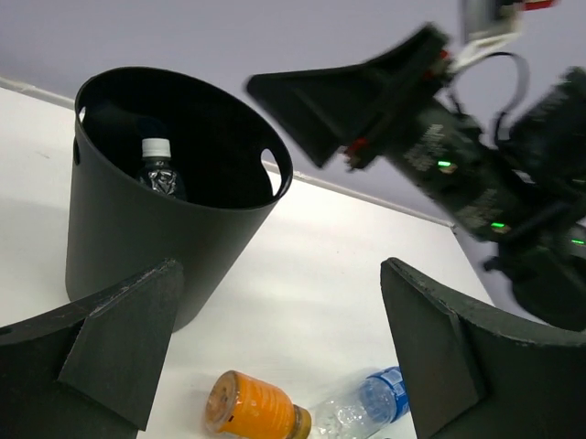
Q1. Order the spot at (323, 380) and the spot at (84, 371) by distance to the camera: which is closest?
A1. spot at (84, 371)

Q2. Straight-line distance, the spot at (323, 380) to the spot at (232, 423) in cm?
A2. 18.7

Q3. If I'm looking through this camera, how far away is the spot at (232, 423) in cm?
A3. 35.0

Q4. Give me the depth of the spot at (157, 52). In cm, please.
A4. 61.1

Q5. If I'm looking through this camera, how far away is the spot at (111, 112) in cm?
A5. 34.8

Q6. From this vantage point, how far off is the spot at (24, 168) in cm?
A6. 49.7

